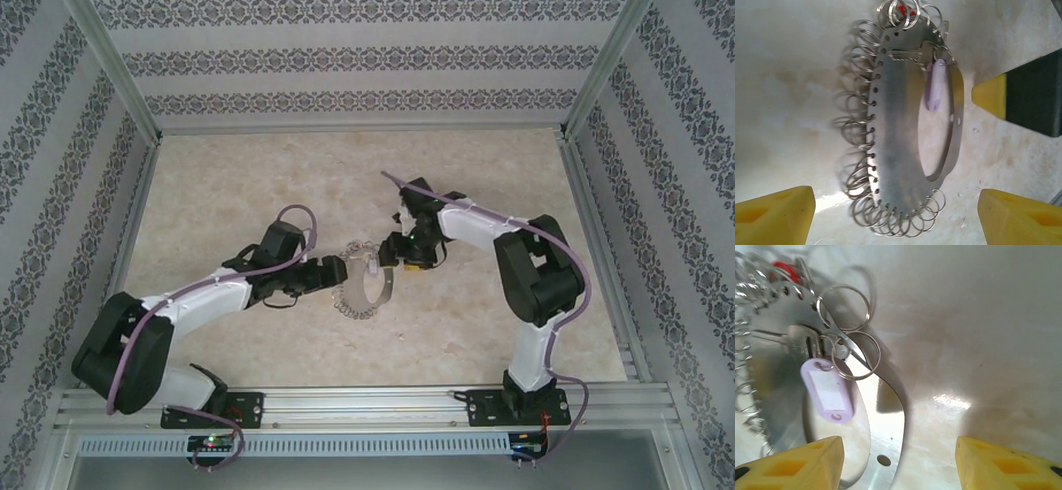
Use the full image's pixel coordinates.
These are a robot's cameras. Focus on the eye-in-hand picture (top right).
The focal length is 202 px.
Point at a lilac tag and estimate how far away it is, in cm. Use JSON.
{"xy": [935, 86], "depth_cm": 18.8}
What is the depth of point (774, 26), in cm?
11.0
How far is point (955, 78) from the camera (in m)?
0.206
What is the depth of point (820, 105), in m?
0.130
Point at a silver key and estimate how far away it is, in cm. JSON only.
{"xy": [908, 53], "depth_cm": 16.1}
